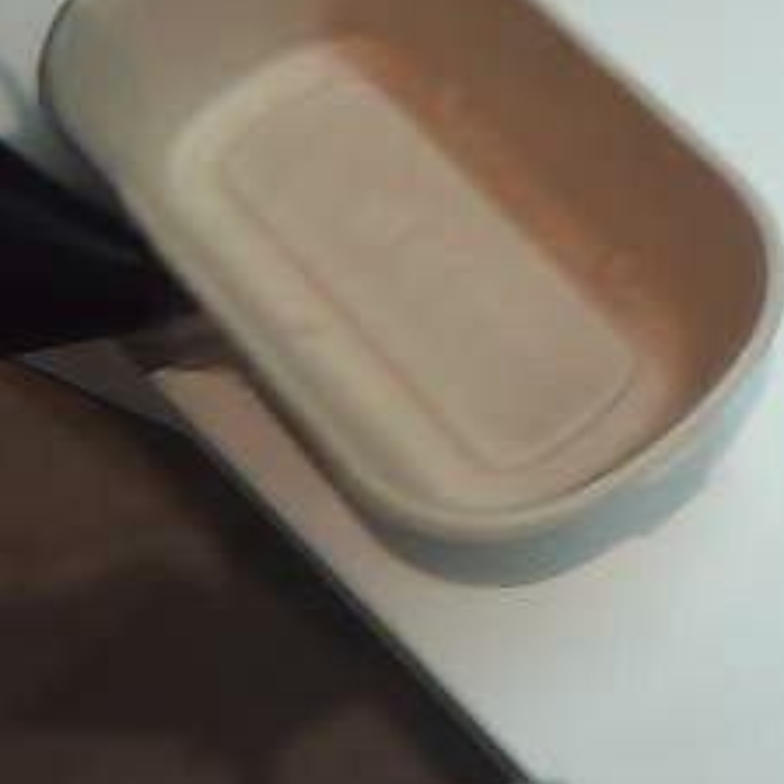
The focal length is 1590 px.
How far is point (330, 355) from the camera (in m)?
0.399
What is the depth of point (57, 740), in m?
1.087
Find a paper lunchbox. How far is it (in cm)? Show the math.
Pixel: (719, 222)
Edge pixels: (238, 351), (601, 60)
Apparent span = sqrt((601 - 238)^2 + (351 - 60)^2) = 465 px
Actual span ≈ 11.4 cm
Distance from the camera = focal length * actual span / apparent span = 1590 * 11.4 / 465 = 39.0 cm
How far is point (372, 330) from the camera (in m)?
0.402
